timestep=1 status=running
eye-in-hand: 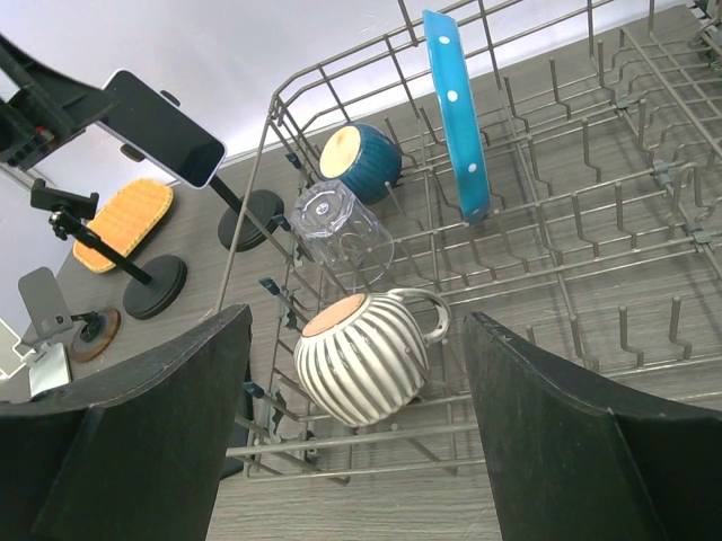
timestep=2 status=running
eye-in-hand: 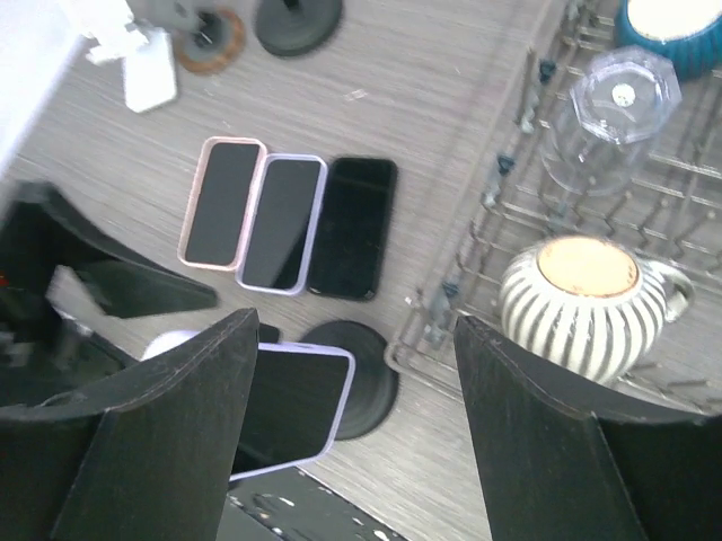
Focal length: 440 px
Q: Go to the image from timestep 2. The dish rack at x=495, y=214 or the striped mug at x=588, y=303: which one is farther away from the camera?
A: Comparing how far the dish rack at x=495, y=214 and the striped mug at x=588, y=303 are from the camera, the farther is the dish rack.
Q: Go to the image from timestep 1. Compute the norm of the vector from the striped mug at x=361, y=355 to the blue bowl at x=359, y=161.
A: In the real scene, the striped mug at x=361, y=355 and the blue bowl at x=359, y=161 are separated by 9.0 inches, point to point.
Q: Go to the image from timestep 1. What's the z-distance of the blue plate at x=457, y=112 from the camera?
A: The camera is separated from the blue plate at x=457, y=112 by 12.8 inches.
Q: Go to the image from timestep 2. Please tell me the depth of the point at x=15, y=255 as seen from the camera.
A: The camera's distance to the point at x=15, y=255 comes out to 8.6 inches.
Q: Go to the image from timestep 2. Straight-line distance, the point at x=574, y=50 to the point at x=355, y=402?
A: The distance separating the point at x=574, y=50 and the point at x=355, y=402 is roughly 15.8 inches.
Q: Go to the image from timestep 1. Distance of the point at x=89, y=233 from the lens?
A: The point at x=89, y=233 lies at roughly 22.7 inches from the camera.
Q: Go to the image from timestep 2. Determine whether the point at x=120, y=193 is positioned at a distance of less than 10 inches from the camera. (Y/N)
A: N
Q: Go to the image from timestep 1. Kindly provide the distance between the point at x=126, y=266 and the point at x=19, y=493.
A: A string stretched from the point at x=126, y=266 to the point at x=19, y=493 would measure 25.5 inches.
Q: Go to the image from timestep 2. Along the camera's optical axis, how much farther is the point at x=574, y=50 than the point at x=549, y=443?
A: The point at x=574, y=50 is more remote from the camera than the point at x=549, y=443 by 14.1 inches.
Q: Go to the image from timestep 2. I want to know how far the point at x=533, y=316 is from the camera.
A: Seen from the camera, the point at x=533, y=316 lies at a depth of 10.8 inches.
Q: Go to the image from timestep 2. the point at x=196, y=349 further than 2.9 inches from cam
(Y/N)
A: Y
